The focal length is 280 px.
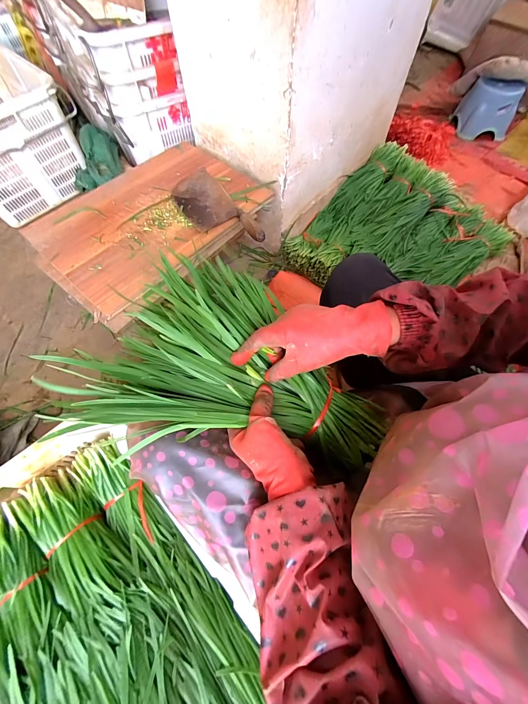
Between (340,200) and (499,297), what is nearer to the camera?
(499,297)

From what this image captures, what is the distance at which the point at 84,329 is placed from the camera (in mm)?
927

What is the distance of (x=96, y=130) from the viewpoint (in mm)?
997

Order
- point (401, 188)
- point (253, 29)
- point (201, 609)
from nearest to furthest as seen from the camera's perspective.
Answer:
point (201, 609) < point (253, 29) < point (401, 188)

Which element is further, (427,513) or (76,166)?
(76,166)

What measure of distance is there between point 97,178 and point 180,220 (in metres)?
0.39

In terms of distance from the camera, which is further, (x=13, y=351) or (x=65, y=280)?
(x=13, y=351)

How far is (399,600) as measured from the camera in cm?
17.0

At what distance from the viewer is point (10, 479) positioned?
0.42 m

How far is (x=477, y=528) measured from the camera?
0.16 meters

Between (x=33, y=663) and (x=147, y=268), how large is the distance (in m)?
0.67

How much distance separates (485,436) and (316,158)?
901 mm

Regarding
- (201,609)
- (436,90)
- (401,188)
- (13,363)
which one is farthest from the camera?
(436,90)

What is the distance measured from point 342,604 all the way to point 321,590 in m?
0.03

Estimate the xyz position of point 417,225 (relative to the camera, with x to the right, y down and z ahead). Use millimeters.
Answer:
(558, -458, 1025)

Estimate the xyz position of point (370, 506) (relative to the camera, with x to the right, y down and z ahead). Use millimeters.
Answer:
(90, 130, 238)

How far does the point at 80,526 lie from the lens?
42.7cm

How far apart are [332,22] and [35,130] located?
0.97 metres

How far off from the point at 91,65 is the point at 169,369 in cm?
98.8

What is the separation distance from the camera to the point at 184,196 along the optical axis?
0.76m

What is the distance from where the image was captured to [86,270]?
654 millimetres

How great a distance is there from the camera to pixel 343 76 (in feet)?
2.35

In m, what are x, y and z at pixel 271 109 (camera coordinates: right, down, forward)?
(0.018, -0.566, 0.660)
